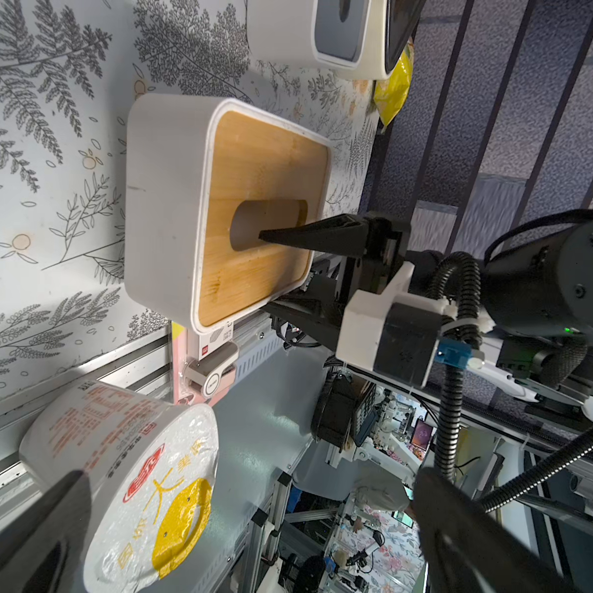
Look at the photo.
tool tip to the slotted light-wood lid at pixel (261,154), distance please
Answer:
166 mm.
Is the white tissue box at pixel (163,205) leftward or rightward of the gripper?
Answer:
Left.
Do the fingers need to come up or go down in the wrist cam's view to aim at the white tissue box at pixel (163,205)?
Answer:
Up.
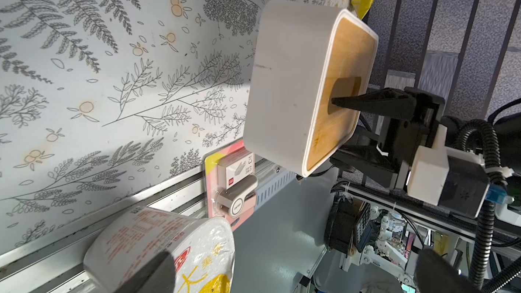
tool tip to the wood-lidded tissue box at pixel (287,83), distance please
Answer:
114 mm.
